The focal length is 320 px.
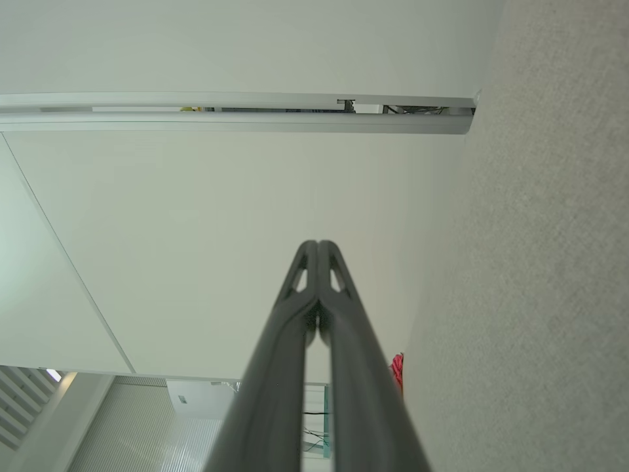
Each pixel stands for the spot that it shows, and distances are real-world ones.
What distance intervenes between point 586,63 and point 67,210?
3.310 ft

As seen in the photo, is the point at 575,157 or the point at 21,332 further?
the point at 21,332

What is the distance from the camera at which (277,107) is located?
63.5cm

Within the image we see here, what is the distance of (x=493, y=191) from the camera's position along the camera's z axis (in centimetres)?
26.8

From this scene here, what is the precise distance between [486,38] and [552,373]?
56.3cm

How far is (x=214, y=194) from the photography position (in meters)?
0.762

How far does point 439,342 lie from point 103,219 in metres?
0.834

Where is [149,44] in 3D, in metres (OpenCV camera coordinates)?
(-0.301, -0.348, 0.580)

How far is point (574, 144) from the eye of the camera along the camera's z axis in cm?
17.4

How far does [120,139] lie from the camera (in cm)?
69.4

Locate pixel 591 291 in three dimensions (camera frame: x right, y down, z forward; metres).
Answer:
(0.143, 0.029, 0.159)

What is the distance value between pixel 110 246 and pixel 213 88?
0.542 metres

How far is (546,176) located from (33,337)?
1564 mm

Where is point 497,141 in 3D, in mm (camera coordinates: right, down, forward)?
(156, -81, 267)

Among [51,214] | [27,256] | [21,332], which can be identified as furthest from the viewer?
[21,332]

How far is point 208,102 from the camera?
0.637 m

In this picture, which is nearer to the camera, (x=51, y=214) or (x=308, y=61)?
(x=308, y=61)

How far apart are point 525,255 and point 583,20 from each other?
0.471 ft

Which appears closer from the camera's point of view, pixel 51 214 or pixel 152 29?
pixel 152 29

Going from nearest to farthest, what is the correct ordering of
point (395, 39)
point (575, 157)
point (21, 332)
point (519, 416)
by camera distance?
point (575, 157) → point (519, 416) → point (395, 39) → point (21, 332)

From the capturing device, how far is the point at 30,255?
913 mm

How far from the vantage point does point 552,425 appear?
0.185 metres

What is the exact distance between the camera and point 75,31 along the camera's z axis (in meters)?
0.572
